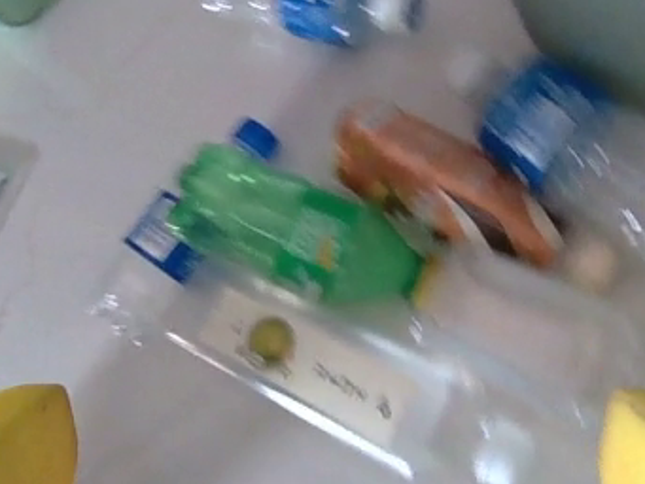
### Estimate depth: the spot at pixel column 104, row 445.
about 48.6 centimetres

### Any idea how far the spot at pixel column 195, row 199 is from the spot at pixel column 263, row 55?
about 17.7 centimetres

### Check the photo: how much farther is the spot at pixel column 263, row 55 than the spot at pixel column 541, row 95?
about 16.4 centimetres

